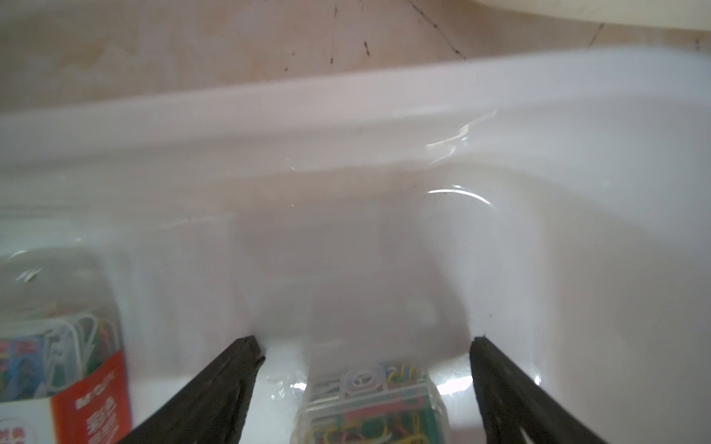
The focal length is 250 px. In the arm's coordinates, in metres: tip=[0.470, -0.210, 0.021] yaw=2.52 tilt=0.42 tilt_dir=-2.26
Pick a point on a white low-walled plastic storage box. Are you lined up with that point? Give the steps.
White low-walled plastic storage box: at (371, 216)
Where the gripper would land: (357, 349)
Offset right in the image ~ 0.006 m
Offset up in the image ~ 0.051 m
Image right, in the arm's axes = (cos(yaw), sin(yaw)) = (cos(2.52), sin(2.52)) = (-0.813, 0.582)
Image up, in the arm's axes = (-sin(yaw), cos(yaw)) = (-0.582, -0.813)
Move = offset right * image right + offset up * image up = 0.006 * (-0.813, 0.582) + 0.051 * (-0.582, -0.813) = (-0.035, -0.038) m
Target = tip + move = (0.470, -0.210) + (-0.035, -0.038) = (0.435, -0.248) m
Length of the move = sqrt((-0.035)**2 + (-0.038)**2) = 0.052 m
Lined up (within 0.02 m)? 0.052 >= 0.02, so no
